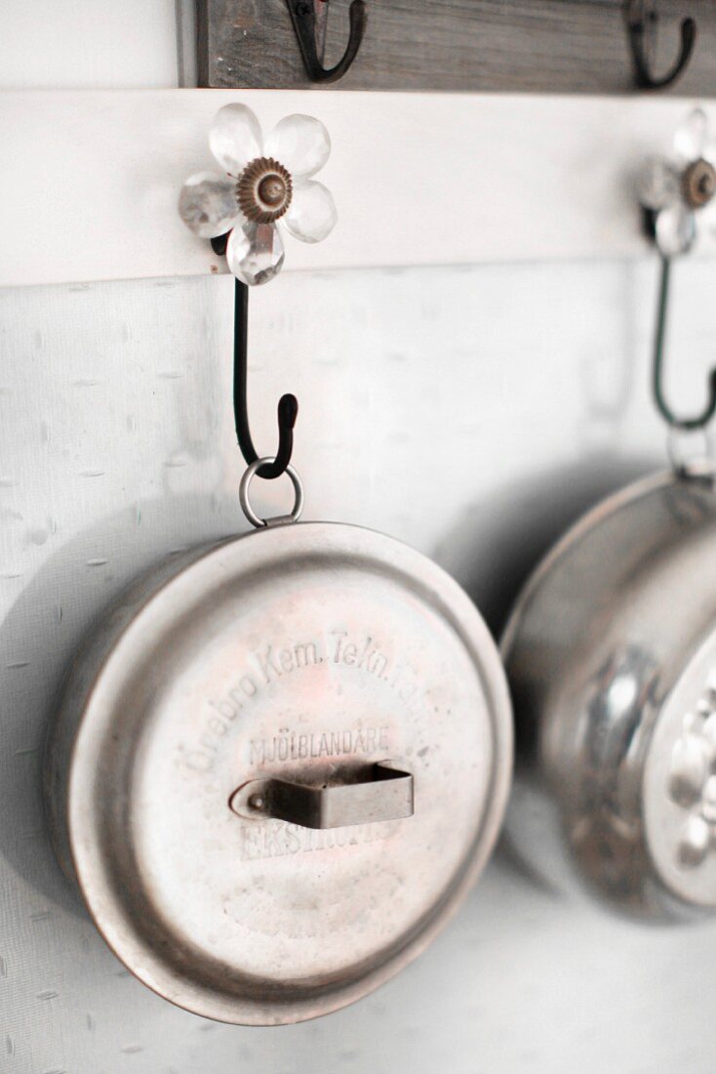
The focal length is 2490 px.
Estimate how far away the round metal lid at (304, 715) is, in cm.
81.4
